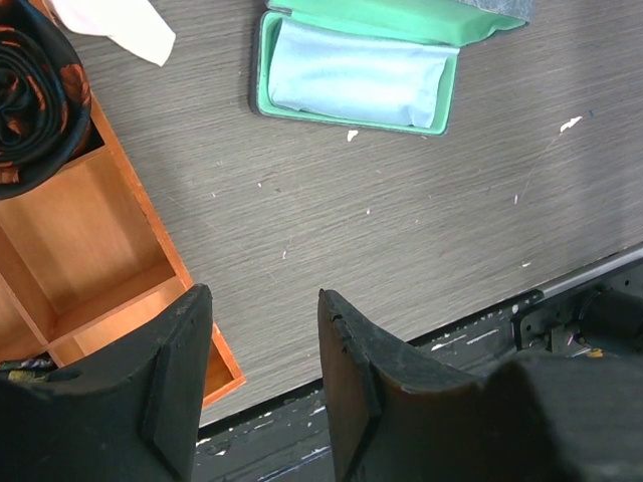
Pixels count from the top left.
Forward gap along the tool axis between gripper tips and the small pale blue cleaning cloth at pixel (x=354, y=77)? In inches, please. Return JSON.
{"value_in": 9}
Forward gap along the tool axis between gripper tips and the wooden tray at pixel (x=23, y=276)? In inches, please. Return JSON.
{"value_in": 3}
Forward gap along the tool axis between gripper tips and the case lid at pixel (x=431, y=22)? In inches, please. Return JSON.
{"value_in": 9}
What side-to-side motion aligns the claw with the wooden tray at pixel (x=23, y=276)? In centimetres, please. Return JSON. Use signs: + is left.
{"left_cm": 15}
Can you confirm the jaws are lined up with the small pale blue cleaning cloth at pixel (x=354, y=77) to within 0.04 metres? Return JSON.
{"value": false}
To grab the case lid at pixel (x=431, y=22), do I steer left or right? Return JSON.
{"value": "right"}
